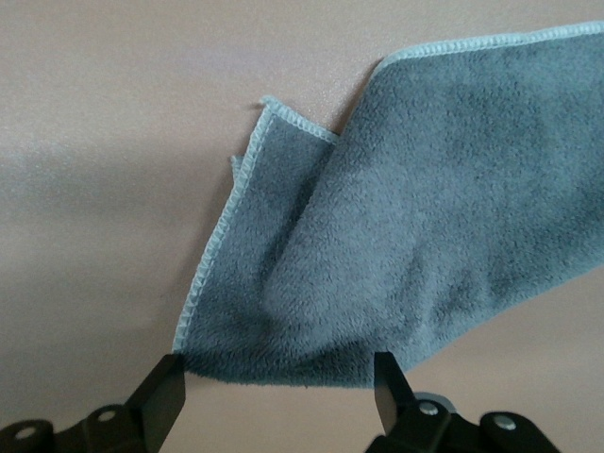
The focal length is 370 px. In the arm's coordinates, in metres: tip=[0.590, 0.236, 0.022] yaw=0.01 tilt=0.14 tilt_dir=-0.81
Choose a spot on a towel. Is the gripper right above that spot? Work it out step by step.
Towel: at (389, 235)
Spot straight below the gripper: (280, 360)
Offset right in the picture ≈ 0.051 m
Offset up in the picture ≈ 0.054 m
Picture right, in the arm's axes = (cos(yaw), sin(yaw)) = (cos(0.01), sin(0.01)) = (1.000, 0.010)
Picture up, in the arm's axes = (-sin(yaw), cos(yaw)) = (-0.010, 1.000)
Move = offset right * picture right + offset up * picture up = 0.051 * (1.000, 0.010) + 0.054 * (-0.010, 1.000) = (0.050, 0.055) m
Goal = tip + move = (0.590, 0.236) + (0.050, 0.055) = (0.640, 0.291) m
Length of the move = sqrt(0.050^2 + 0.055^2) = 0.074 m
Lined up (within 0.02 m)? 0.074 >= 0.02, so no
